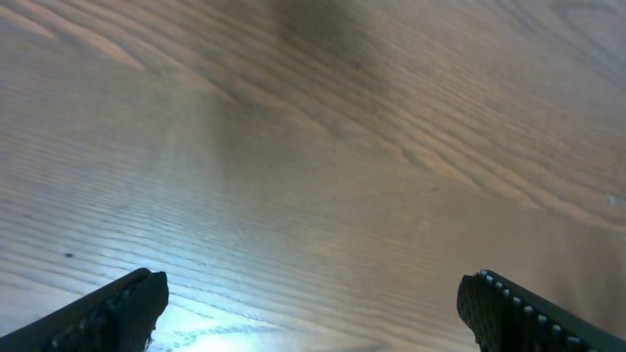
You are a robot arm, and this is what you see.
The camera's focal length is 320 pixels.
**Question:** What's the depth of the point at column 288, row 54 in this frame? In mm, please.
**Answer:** 284

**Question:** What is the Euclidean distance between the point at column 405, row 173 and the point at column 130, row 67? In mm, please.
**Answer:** 260

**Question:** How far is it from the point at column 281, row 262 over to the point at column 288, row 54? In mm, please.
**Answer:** 186

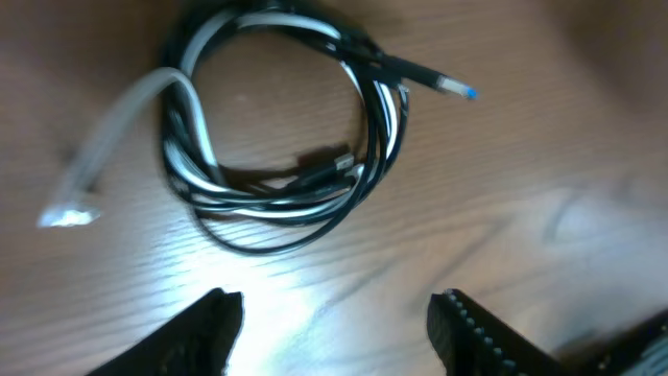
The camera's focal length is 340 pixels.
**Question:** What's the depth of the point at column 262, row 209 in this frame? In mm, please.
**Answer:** 186

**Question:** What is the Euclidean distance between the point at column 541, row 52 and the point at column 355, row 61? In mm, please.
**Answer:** 158

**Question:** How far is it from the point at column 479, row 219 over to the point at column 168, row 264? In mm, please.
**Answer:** 218

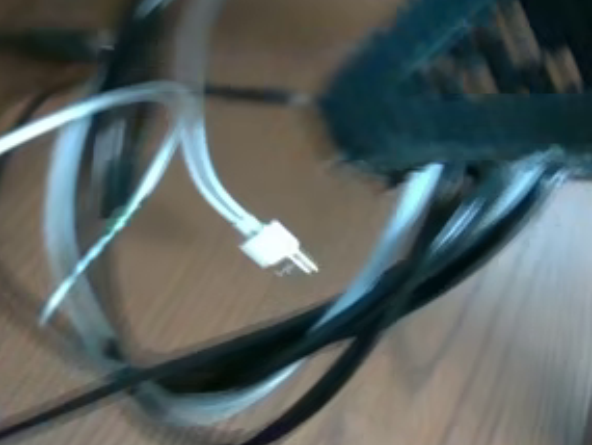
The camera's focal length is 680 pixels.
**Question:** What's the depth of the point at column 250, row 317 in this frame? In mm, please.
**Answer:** 315

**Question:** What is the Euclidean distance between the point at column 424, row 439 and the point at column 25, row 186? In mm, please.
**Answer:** 230

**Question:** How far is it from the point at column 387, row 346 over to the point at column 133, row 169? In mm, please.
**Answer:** 158

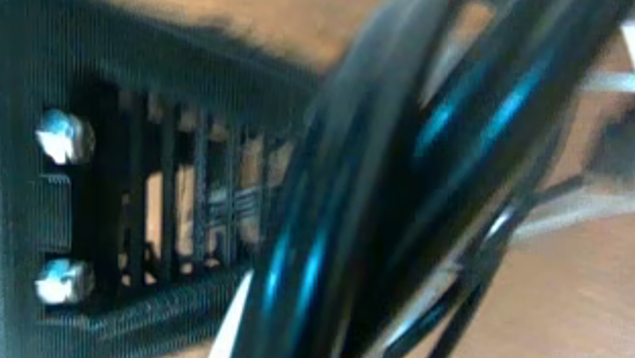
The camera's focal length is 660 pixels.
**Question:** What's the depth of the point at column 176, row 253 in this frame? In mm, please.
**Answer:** 105

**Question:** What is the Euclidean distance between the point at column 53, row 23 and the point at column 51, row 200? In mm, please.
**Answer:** 25

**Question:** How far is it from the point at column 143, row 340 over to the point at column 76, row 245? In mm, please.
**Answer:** 18

